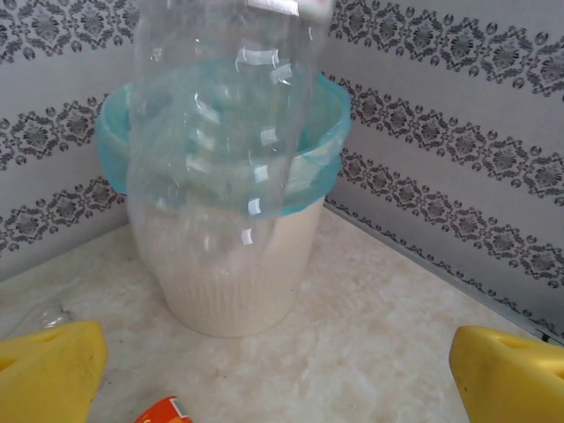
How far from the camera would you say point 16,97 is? 45.1 cm
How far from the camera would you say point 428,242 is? 67.3 cm
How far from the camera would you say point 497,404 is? 7.6 cm
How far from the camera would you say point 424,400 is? 43.7 cm
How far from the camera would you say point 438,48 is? 51.3 cm
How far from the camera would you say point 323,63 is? 66.2 cm
